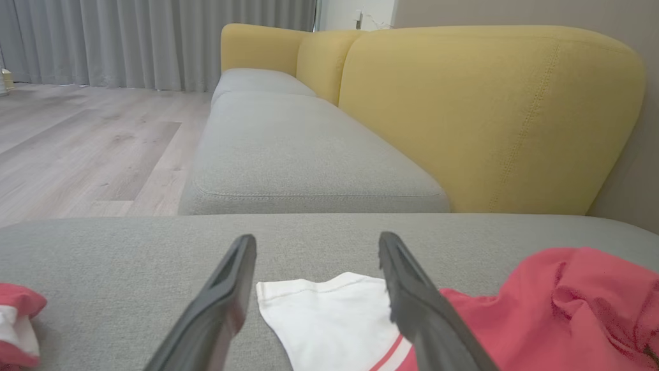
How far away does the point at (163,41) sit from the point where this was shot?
Approximately 3.170m.
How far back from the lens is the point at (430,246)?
Approximately 0.376m.
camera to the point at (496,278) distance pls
Approximately 0.328m.
